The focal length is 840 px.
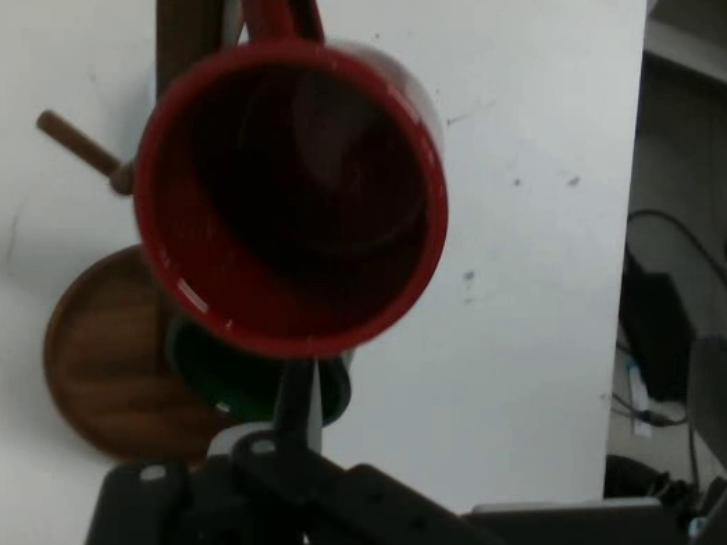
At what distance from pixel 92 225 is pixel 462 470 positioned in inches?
10.56

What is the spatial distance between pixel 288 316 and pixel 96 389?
0.195 meters

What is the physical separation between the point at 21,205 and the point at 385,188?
0.284 meters

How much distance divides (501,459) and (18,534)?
0.264 metres

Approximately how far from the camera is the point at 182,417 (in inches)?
17.51

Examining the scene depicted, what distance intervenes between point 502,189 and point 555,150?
67 millimetres

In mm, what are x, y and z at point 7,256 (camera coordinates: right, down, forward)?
(-208, -9, 496)

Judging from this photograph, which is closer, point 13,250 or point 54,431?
point 54,431

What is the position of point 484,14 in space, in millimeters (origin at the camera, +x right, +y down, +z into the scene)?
(104, -223, 728)

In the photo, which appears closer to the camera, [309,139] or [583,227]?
[309,139]

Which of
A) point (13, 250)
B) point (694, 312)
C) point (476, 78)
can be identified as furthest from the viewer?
point (694, 312)

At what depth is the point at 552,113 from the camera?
0.679 m

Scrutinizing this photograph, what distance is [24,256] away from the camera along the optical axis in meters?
0.498

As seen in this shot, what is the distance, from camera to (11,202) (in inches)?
20.32

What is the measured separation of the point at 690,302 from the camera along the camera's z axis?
1352mm

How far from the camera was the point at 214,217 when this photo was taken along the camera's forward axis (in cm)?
30.9

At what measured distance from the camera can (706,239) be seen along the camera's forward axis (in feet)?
4.716

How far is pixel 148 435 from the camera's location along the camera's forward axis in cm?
43.6

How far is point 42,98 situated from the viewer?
565mm

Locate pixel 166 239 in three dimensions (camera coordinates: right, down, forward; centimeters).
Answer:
(-6.3, -1.1, 27.0)

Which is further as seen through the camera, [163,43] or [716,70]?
[716,70]

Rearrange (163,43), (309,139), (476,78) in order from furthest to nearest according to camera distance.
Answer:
(476,78)
(309,139)
(163,43)

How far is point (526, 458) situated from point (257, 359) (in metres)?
0.192
